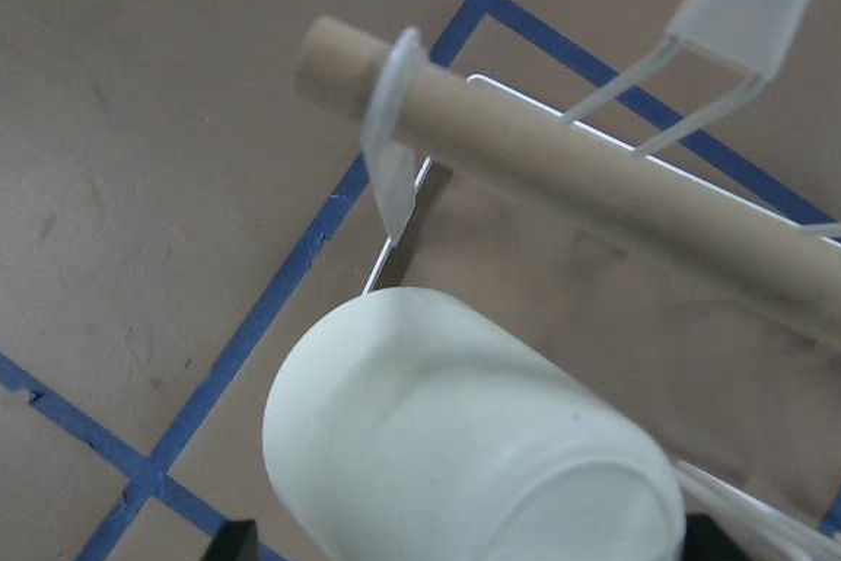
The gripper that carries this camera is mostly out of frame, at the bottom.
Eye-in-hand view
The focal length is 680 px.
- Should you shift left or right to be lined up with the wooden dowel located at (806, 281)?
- Right, that's it.
